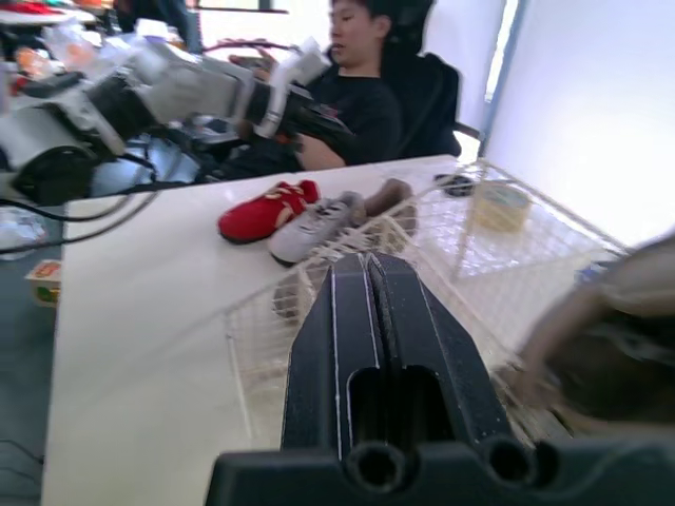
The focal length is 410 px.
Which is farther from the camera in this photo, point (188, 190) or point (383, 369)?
point (188, 190)

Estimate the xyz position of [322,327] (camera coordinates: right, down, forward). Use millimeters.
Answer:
(-3, 13, 70)

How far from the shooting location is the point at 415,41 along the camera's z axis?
108.0cm

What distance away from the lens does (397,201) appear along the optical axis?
0.569m

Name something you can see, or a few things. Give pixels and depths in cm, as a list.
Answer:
- person (372, 95): 104.5 cm

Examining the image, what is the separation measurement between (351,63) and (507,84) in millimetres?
407

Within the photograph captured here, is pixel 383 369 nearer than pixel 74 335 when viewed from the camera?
Yes

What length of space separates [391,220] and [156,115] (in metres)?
0.247

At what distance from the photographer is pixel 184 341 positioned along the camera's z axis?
17.73 inches

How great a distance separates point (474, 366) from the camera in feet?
0.214

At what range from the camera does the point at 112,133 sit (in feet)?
1.192

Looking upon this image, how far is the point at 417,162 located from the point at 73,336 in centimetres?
69.2

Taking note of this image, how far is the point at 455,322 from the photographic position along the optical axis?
2.93 inches

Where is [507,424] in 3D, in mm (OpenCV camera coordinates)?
(25, 25, 60)

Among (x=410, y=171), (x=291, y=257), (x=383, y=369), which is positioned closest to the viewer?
(x=383, y=369)

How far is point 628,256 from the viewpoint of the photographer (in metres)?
0.157

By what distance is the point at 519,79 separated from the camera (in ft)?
3.354

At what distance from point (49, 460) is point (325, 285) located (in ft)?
1.291
